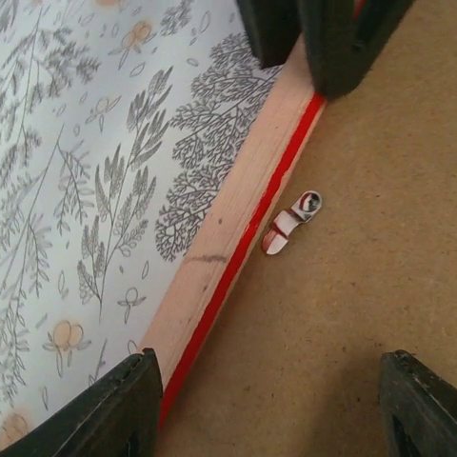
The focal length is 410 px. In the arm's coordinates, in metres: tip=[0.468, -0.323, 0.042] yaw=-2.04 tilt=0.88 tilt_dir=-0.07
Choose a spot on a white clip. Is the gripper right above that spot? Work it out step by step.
White clip: at (293, 216)
Where the gripper would land: (296, 376)
Error right in the picture ≈ 0.001 m
Error up in the picture ≈ 0.044 m
Picture right, in the arm's axes = (cos(yaw), sin(yaw)) = (cos(-2.04), sin(-2.04)) = (-0.452, -0.892)
Picture up, in the arm's axes = (-sin(yaw), cos(yaw)) = (0.892, -0.452)
Move = error right × picture right + error up × picture up = 0.001 × (-0.452, -0.892) + 0.044 × (0.892, -0.452) = (0.039, -0.021) m
Goal = tip + move = (0.468, -0.323) + (0.039, -0.021) = (0.507, -0.344) m
Distance to move = √(0.039² + (-0.021)²) = 0.044 m
Lined up (within 0.02 m)? 0.044 ≥ 0.02, so no
